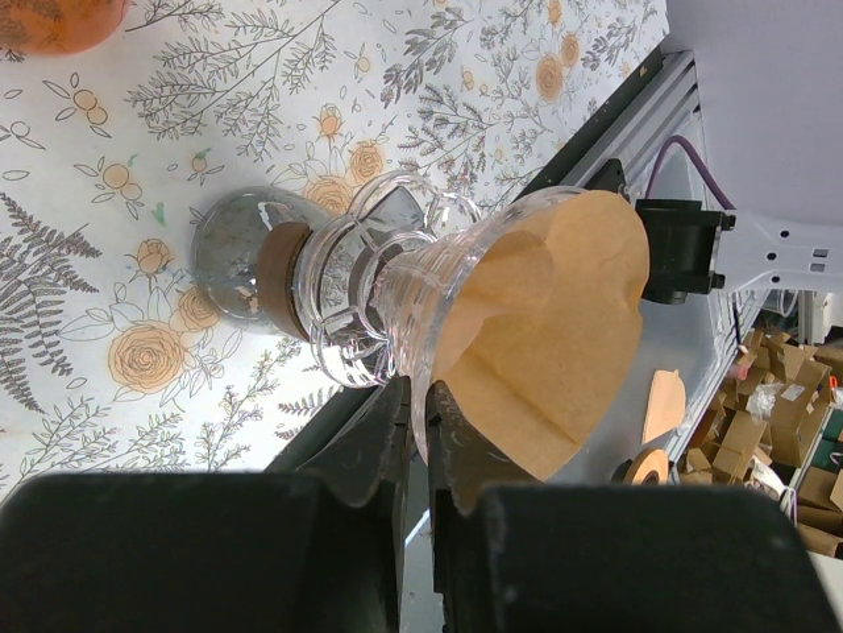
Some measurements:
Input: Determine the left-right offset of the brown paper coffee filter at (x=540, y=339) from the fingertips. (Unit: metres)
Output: 0.040 right
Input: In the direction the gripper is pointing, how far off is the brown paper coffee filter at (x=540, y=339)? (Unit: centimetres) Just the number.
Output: 2.3
